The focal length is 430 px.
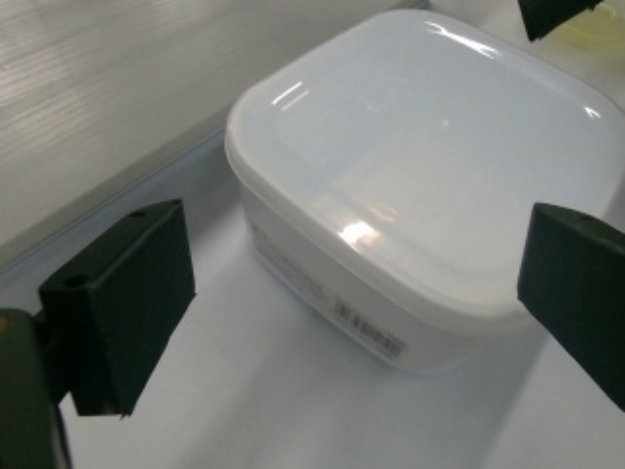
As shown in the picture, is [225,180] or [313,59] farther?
[225,180]

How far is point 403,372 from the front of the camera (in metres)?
0.159

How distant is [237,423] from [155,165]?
11.7cm

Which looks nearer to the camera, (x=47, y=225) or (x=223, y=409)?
(x=223, y=409)

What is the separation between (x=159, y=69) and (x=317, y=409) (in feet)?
0.605

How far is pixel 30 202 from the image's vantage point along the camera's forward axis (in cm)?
17.2

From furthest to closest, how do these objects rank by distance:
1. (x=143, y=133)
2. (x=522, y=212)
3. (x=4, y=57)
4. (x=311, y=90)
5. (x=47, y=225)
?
(x=4, y=57)
(x=143, y=133)
(x=47, y=225)
(x=311, y=90)
(x=522, y=212)

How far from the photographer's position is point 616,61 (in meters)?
0.290

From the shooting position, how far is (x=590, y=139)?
140 millimetres

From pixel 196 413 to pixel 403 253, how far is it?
0.303 feet

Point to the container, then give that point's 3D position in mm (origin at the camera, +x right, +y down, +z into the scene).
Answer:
(422, 167), at (36, -22, 136)

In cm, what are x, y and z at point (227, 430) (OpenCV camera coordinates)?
(-2.9, 6.6, 14.4)

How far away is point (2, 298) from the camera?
0.539 feet

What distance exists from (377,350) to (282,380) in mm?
37

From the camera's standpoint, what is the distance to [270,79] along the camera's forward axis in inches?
5.75

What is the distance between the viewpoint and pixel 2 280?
0.551 ft

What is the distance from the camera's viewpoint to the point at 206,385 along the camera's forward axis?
152mm

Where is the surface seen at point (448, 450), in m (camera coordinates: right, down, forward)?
(0.047, 0.075, 0.145)
